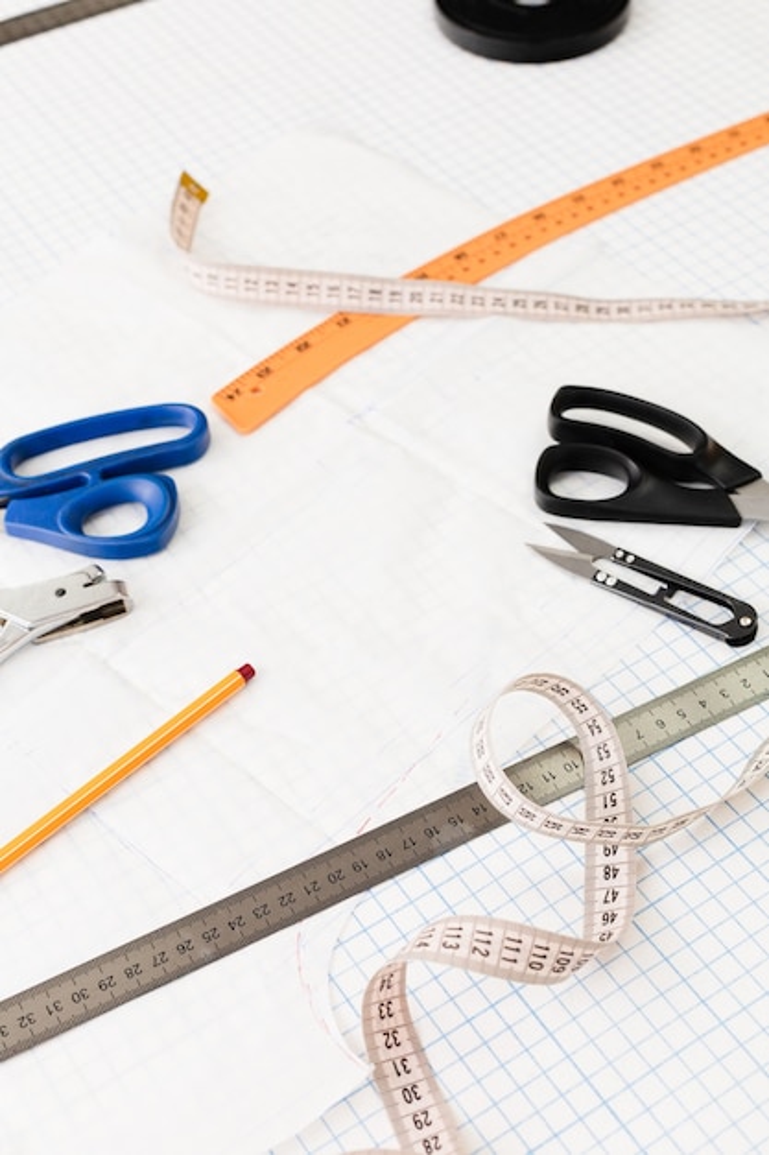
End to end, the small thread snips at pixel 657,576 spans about 10 cm.
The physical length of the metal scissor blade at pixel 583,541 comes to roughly 3 cm.
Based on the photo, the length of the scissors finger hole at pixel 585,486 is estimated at 3 cm.
